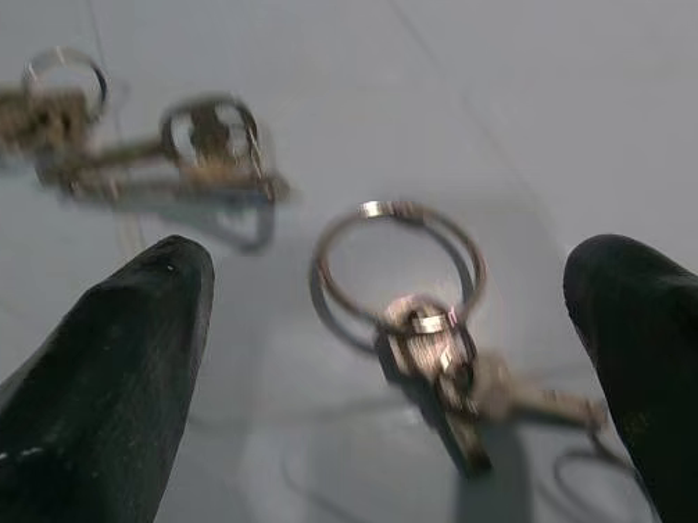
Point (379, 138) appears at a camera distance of 17 cm.
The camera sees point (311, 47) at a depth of 19 cm.
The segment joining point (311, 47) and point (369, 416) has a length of 13 cm.
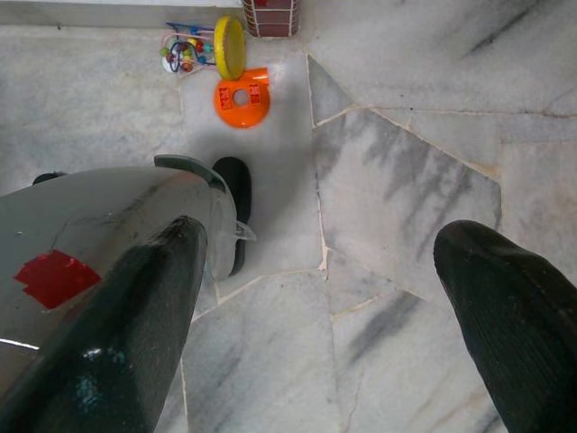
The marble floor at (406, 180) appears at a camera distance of 64 cm.
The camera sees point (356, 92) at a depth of 62 cm.
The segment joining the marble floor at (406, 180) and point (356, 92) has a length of 17 cm.
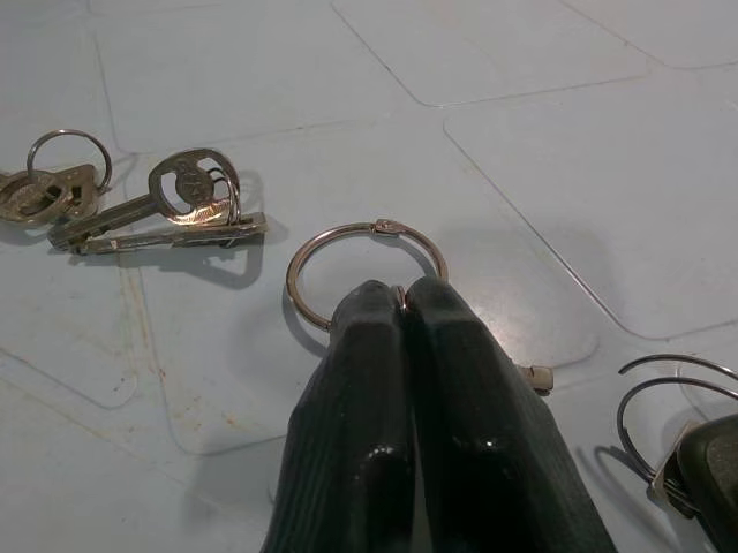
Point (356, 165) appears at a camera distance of 15 cm.
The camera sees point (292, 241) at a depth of 13 cm.
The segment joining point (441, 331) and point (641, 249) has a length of 9 cm.
